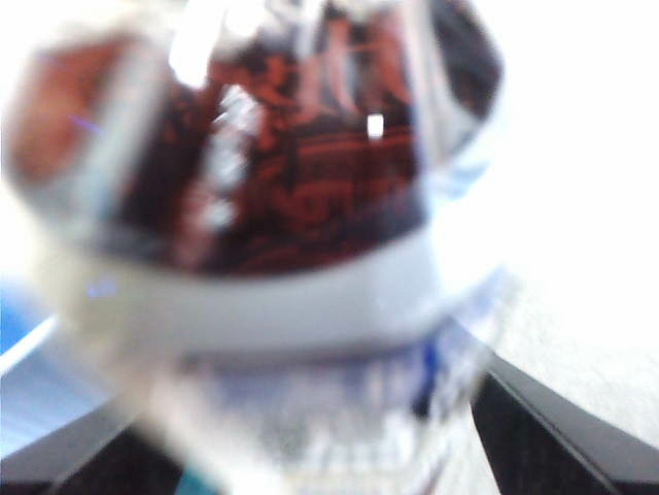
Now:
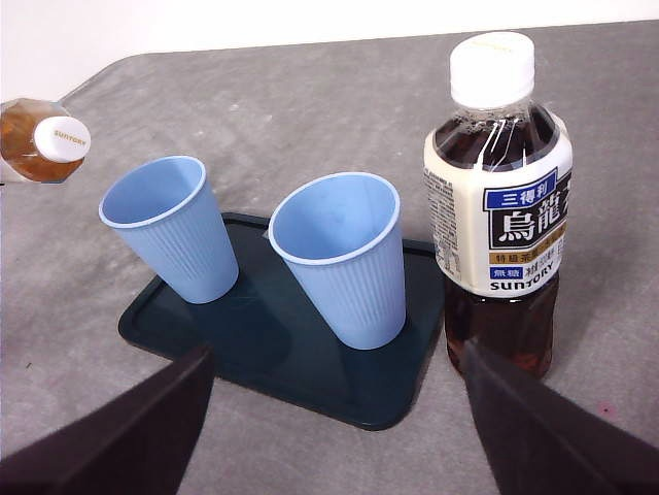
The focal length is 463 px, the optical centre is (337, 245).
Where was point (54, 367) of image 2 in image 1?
out of view
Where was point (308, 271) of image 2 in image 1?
out of view
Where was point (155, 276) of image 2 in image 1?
out of view
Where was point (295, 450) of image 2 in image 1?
out of view
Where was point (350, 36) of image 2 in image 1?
out of view
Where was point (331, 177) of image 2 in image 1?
out of view
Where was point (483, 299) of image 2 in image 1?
out of view
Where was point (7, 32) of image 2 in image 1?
out of view
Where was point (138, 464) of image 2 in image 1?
on the gripper
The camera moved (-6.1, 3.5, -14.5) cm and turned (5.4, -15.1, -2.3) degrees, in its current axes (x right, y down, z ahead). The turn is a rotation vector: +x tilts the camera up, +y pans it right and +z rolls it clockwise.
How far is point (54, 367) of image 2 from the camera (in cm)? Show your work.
Same point in image 1: out of view, so can't triangulate
Estimated depth ≈ 39.4 cm
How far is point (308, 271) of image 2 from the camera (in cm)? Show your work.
Same point in image 1: out of view, so can't triangulate
Estimated depth ≈ 26.7 cm
